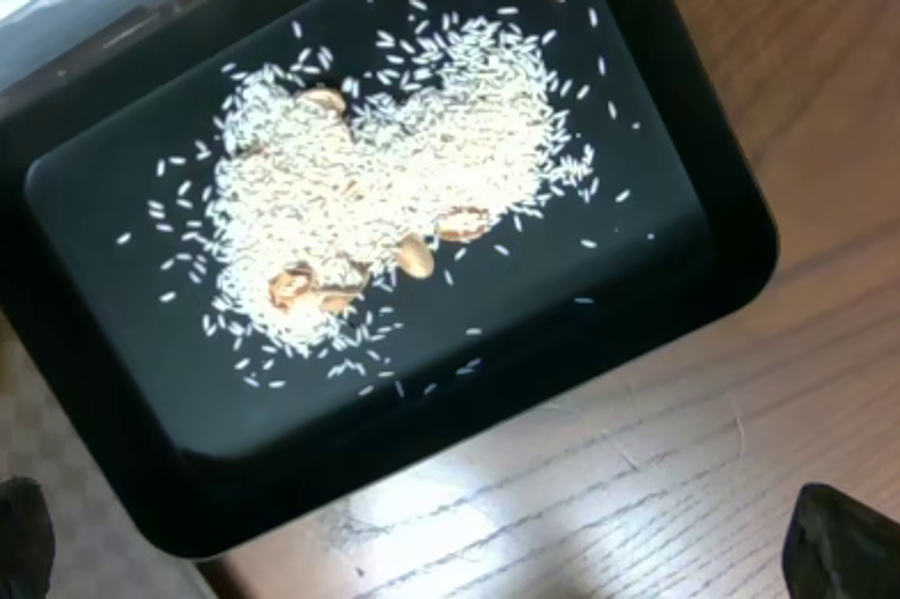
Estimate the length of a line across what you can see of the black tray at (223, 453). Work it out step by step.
True span: about 27.5 cm
Opposite edges: (31, 349), (684, 38)
Span in pixels = sqrt((684 - 31)^2 + (349 - 38)^2) = 723 px
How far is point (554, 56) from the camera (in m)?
0.291
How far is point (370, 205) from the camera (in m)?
0.306
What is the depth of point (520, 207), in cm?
30.3
